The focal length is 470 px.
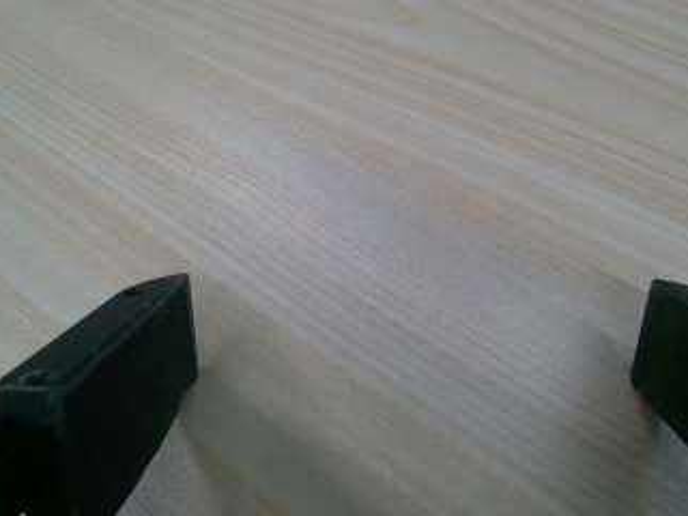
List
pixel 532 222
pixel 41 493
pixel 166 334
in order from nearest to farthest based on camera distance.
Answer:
pixel 41 493 → pixel 166 334 → pixel 532 222

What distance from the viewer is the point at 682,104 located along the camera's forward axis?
0.130 metres

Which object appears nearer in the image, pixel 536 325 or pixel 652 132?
pixel 536 325

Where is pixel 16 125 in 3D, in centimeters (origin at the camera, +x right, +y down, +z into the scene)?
(-9.3, -3.8, 13.6)

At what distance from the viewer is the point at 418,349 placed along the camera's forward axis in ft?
0.334

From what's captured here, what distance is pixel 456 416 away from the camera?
95 mm

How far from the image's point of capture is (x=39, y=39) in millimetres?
153

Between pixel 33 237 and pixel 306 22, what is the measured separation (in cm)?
10.2

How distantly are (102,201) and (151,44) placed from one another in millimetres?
59

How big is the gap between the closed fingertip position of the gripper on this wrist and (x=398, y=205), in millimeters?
21

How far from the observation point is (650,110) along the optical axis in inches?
5.10

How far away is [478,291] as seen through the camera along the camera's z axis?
0.107m

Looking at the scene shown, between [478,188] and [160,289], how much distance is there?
8.2 cm

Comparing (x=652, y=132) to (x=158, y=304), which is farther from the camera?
(x=652, y=132)

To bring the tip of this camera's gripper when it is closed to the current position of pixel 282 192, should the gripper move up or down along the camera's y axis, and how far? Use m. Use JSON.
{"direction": "up", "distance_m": 0.023}

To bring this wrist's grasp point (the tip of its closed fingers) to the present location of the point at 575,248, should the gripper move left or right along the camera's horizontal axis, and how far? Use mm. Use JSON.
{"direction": "right", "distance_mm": 42}

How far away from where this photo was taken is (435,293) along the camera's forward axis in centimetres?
10.8

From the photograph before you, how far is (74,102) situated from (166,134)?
0.032 meters

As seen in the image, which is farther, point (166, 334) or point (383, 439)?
point (383, 439)

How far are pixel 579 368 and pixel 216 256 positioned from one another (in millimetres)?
87

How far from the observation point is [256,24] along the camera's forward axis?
0.501 ft

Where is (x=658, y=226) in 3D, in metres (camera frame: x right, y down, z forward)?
(0.079, -0.008, 0.112)

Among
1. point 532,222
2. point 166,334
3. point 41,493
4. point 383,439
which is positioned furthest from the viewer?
point 532,222

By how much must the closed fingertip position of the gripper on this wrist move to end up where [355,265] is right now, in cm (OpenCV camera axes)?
(-1.1, -0.5, 0.0)

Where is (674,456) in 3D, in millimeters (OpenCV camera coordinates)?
(66, 40, 90)

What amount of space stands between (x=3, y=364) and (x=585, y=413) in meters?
0.125

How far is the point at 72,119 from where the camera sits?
13.7 cm
